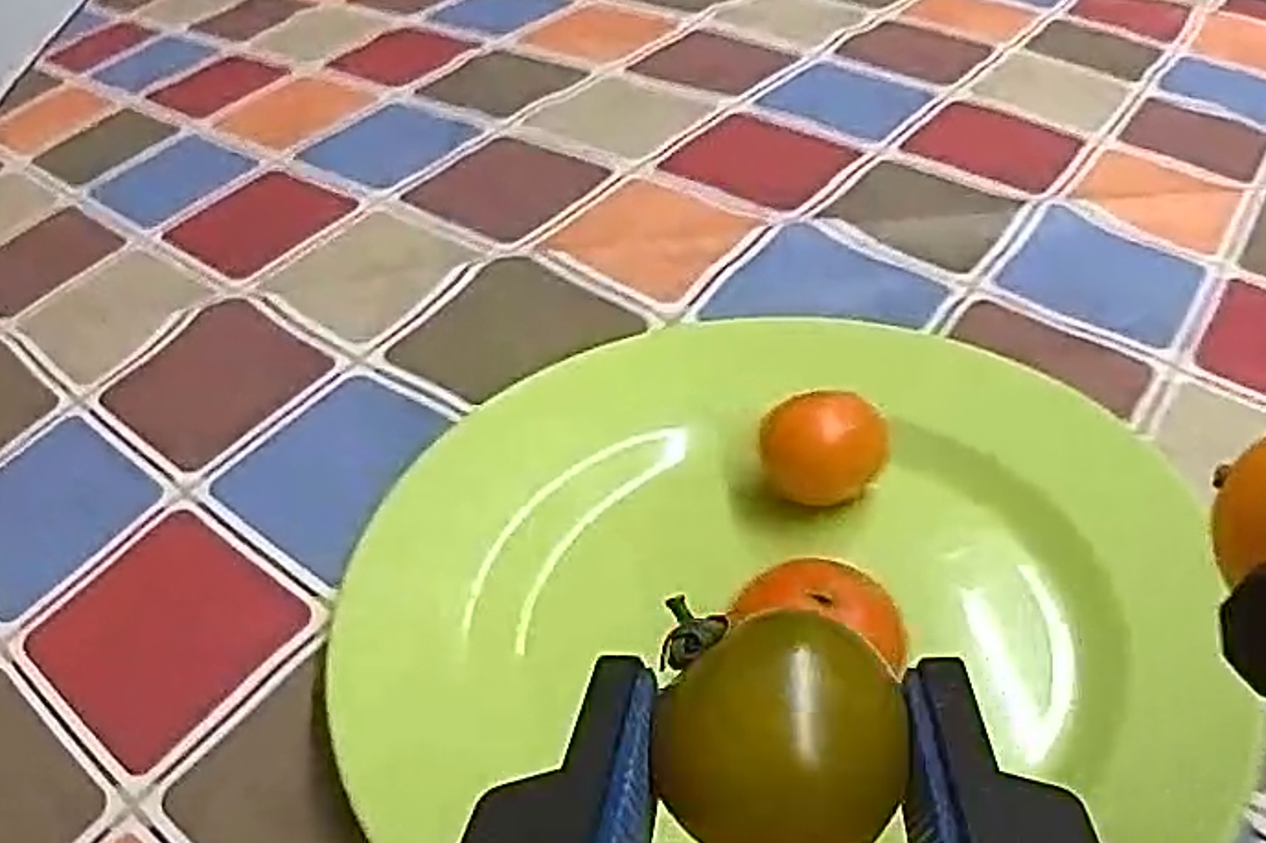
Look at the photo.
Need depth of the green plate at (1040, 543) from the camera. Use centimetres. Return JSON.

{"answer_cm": 29}

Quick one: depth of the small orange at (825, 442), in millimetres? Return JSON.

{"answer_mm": 290}

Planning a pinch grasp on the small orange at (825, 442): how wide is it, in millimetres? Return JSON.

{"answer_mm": 34}

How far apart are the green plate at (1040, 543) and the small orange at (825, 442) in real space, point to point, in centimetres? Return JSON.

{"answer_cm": 6}

